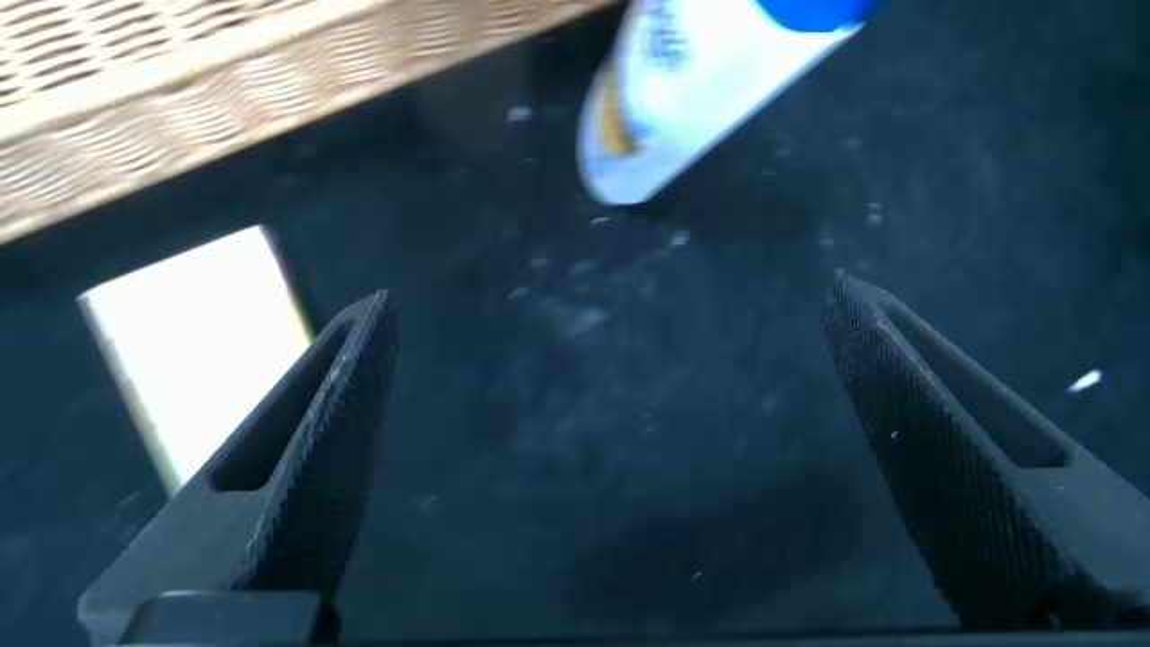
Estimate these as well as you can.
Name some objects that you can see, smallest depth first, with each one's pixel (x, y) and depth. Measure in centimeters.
- white bottle: [680, 76], 15.7 cm
- beige woven basket: [101, 101], 16.7 cm
- white rectangular card: [193, 340], 21.3 cm

